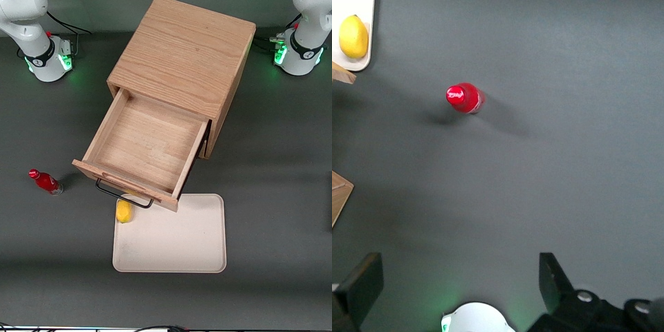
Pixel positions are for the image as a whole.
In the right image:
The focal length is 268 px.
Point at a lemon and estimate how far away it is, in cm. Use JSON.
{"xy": [353, 36], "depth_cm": 52.8}
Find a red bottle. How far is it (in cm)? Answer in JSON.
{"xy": [465, 97], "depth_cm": 39.1}
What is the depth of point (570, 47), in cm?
52.8
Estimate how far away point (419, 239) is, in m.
0.652
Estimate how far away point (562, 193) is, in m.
0.588
